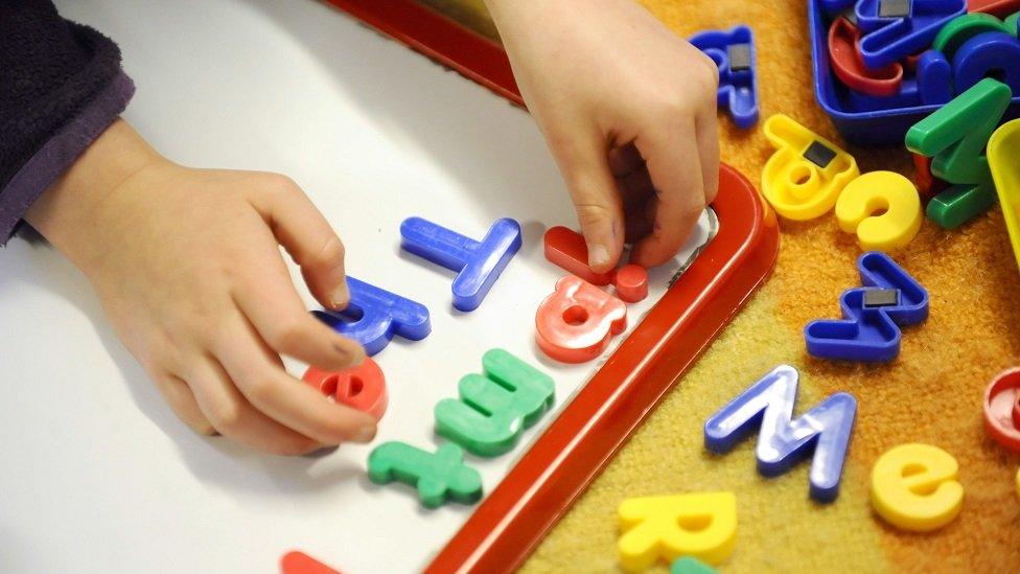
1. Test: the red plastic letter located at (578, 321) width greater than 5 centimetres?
no
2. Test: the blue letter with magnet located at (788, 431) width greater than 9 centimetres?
no
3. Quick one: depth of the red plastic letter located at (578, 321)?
around 50.7 centimetres
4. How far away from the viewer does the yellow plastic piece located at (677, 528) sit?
around 46.3 centimetres
